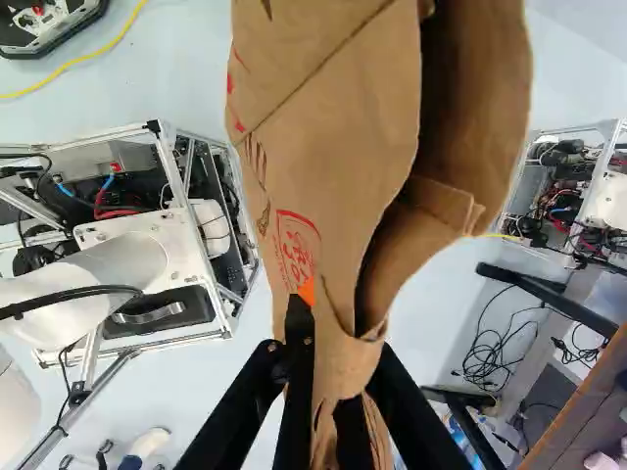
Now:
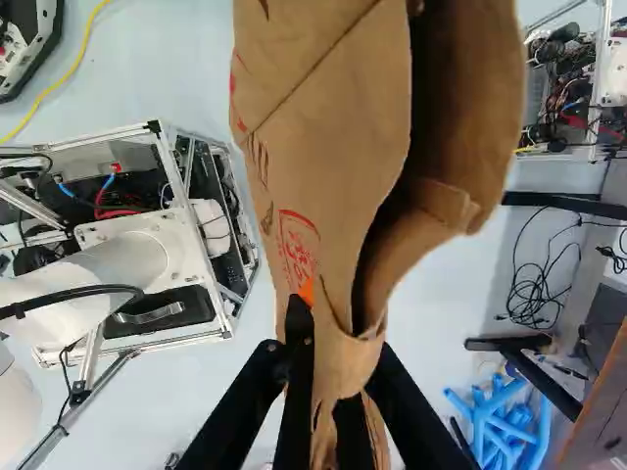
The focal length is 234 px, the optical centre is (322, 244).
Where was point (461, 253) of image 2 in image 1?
[435, 308]
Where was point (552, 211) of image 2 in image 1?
[520, 291]
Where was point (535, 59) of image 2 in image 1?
[539, 160]
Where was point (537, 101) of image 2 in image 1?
[531, 196]
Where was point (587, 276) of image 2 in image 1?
[538, 354]
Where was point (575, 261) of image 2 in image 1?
[531, 337]
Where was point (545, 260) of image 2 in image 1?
[505, 331]
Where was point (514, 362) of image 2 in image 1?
[458, 417]
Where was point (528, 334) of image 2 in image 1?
[476, 393]
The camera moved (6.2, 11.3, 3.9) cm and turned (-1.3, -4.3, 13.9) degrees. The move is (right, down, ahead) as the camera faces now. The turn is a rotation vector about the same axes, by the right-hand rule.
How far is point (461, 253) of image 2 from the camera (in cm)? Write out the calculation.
Same point in image 1: (435, 308)
Lens distortion: small
Without the rotation = (435, 308) rotated by (1.3, 4.3, -13.9) degrees = (469, 273)
Parallax in y = 273 - 253 = 20 px
Pixels from centre = 273 - 244 = 29 px
Depth = (focal length * move down - pixels from centre * move ahead) / parallax = (234 * 11.3 - 29 * 3.9) / 20 = (2644.2 - 113.1) / 20 = 2531.1 / 20 = 126.6 cm
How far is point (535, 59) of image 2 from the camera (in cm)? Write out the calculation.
Same point in image 1: (539, 160)
Lens distortion: too large to triangulate
Depth by eye ~ 86.0 cm
